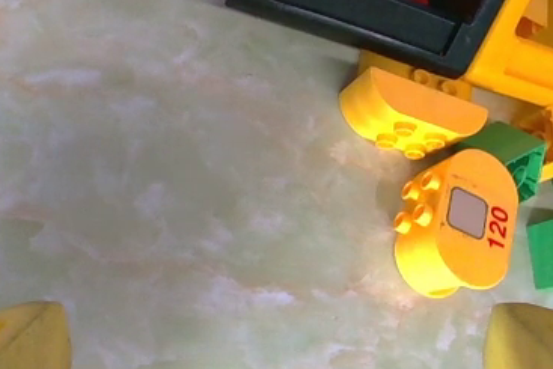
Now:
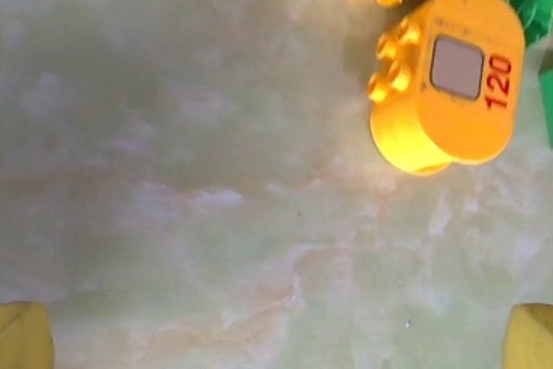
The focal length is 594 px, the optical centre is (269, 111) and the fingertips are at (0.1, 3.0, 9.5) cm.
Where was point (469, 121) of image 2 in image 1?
[476, 255]
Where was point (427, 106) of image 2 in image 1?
[444, 239]
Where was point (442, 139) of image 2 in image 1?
[455, 267]
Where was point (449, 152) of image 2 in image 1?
[460, 278]
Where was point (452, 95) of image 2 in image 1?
[463, 233]
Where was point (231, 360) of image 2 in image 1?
out of view
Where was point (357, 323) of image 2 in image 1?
out of view
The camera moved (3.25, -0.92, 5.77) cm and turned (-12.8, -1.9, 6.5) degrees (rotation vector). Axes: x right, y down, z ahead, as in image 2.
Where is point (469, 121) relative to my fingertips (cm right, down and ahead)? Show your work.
In image 1: (476, 255)
Lens distortion: small
Corrected for the turn = (476, 255) rotated by (12.8, 1.9, -6.5) degrees = (500, 96)
Disparity in x = 500 - 469 = 31 px
Pixels from centre = 500 - 269 = 231 px
Depth = (focal length * move right - pixels from centre * move ahead) / disparity = (594 * 3.25 - 231 * 5.77) / 31 = (1930.5 - 1332.87) / 31 = 597.63 / 31 = 19.3 cm
Right of the camera = (x - centre x) * depth / focal length = (469 - 269) * 19.3 / 594 = 6.5 cm
Down from the camera = (y - centre y) * depth / focal length = (121 - 111) * 19.3 / 594 = 0.3 cm
Offset = (right, down, depth) - fingertips = (6.5, 0.3, 19.3) - (0.1, 3.0, 9.5) = (6.4, -2.7, 9.8) cm
Between the fingers? no
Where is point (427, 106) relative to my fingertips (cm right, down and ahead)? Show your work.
In image 1: (444, 239)
Lens distortion: small
Corrected for the turn = (444, 239) rotated by (12.8, 1.9, -6.5) degrees = (468, 84)
Disparity in x = 468 - 427 = 41 px
Pixels from centre = 468 - 269 = 199 px
Depth = (focal length * move right - pixels from centre * move ahead) / disparity = (594 * 3.25 - 199 * 5.77) / 41 = (1930.5 - 1148.23) / 41 = 782.27 / 41 = 19.1 cm
Right of the camera = (x - centre x) * depth / focal length = (427 - 269) * 19.1 / 594 = 5.1 cm
Down from the camera = (y - centre y) * depth / focal length = (106 - 111) * 19.1 / 594 = -0.2 cm
Offset = (right, down, depth) - fingertips = (5.1, -0.2, 19.1) - (0.1, 3.0, 9.5) = (5.0, -3.2, 9.6) cm
Between the fingers? no
